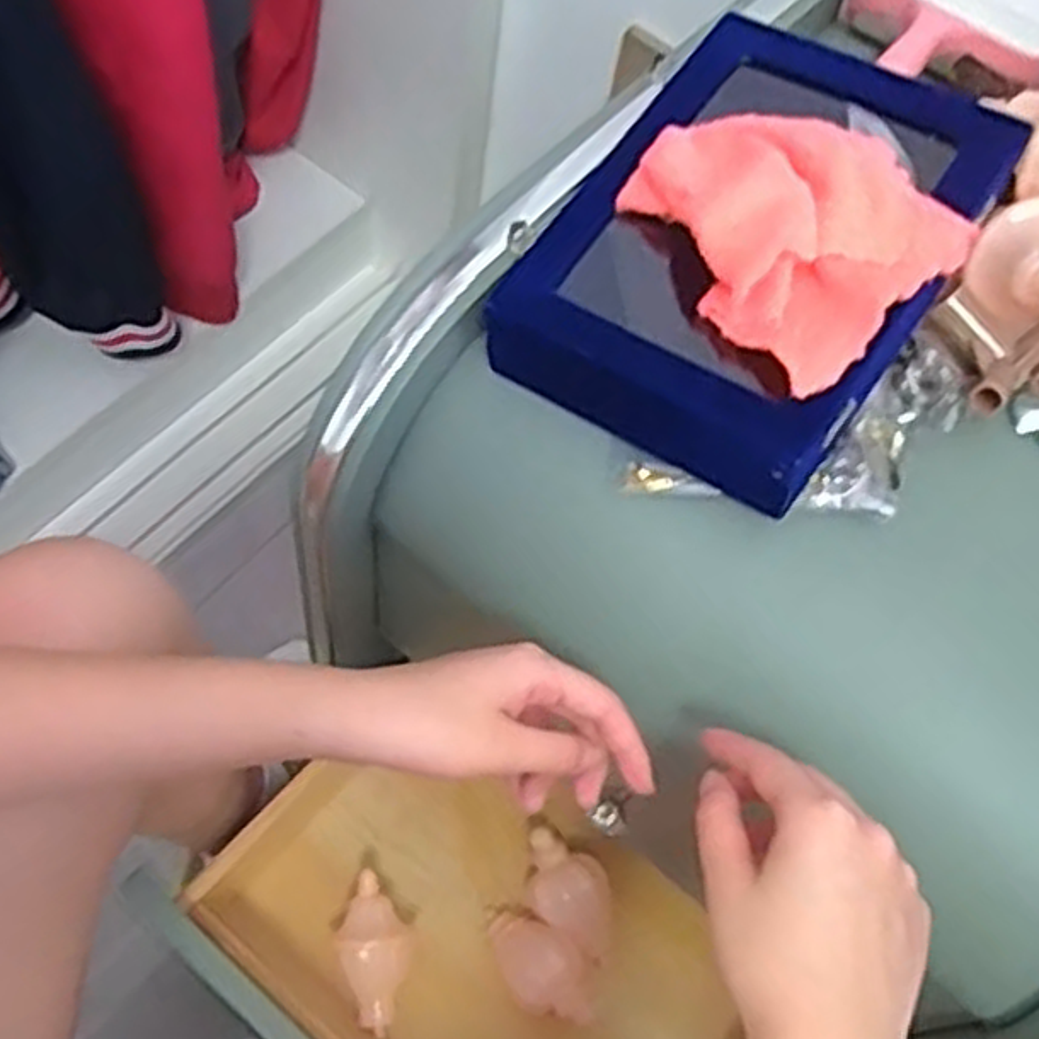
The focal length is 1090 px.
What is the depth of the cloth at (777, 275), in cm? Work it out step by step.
Edges: (659, 132), (875, 337)
Actual size ≈ 12.3 cm
Size in the image = √((875 − 659)² + (337 − 132)²) = 298 px
Distance from the camera = focal length × actual size ÷ size in the image = 1090 × 12.3 ÷ 298 = 45.0 cm
